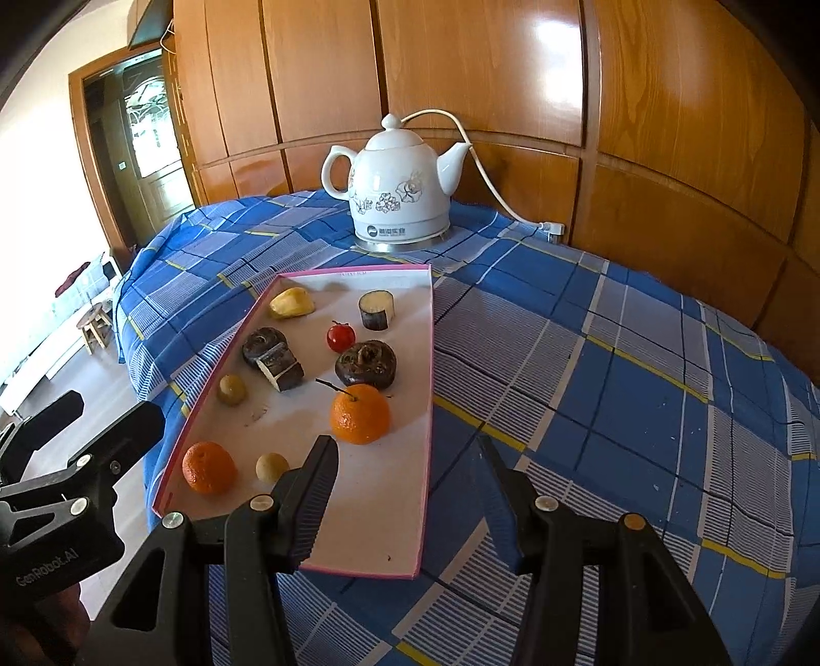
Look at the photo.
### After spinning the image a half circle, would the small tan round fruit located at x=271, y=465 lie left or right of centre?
Right.

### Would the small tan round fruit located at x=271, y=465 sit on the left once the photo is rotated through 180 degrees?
No.

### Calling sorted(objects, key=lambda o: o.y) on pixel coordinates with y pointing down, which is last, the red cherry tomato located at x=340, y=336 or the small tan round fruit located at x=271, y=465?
The small tan round fruit.

